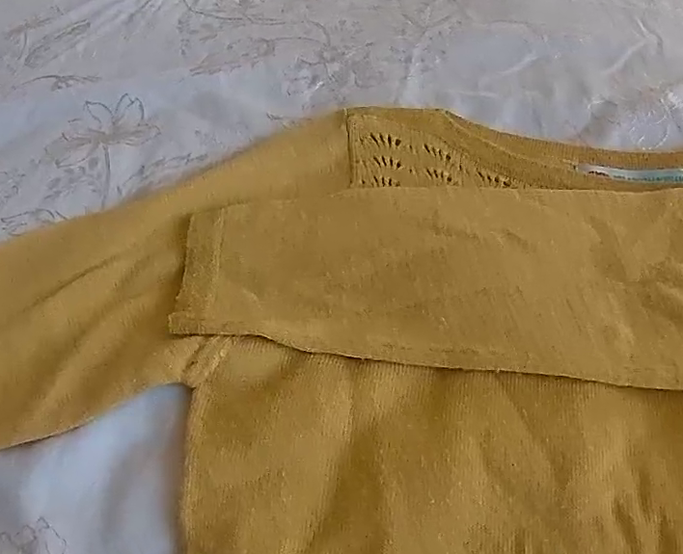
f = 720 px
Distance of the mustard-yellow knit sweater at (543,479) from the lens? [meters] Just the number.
0.236
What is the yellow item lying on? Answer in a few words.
A pale, floral-patterned fabric sheet
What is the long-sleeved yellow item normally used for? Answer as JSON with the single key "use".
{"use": "worn on the upper body to keep warm"}
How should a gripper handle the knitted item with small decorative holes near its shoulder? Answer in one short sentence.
Grip a solid part of the fabric gently and avoid snagging the openwork holes.
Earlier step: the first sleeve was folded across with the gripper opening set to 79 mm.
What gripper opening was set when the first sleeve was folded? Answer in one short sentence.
The gripper opening was set to 79 mm.
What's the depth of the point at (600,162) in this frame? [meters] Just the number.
0.343
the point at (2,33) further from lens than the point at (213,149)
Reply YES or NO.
YES
